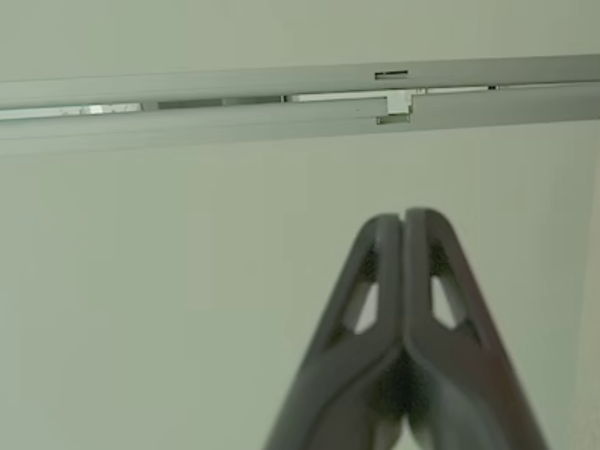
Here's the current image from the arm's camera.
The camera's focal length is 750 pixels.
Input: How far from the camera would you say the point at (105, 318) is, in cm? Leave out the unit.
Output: 57.6
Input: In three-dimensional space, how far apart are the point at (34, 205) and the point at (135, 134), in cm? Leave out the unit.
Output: 9.1
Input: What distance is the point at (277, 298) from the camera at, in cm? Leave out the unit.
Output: 56.3
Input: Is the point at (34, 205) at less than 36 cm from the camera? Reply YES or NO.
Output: NO
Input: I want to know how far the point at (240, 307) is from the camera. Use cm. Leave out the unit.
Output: 56.8
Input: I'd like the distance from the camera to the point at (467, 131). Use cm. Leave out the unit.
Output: 52.1
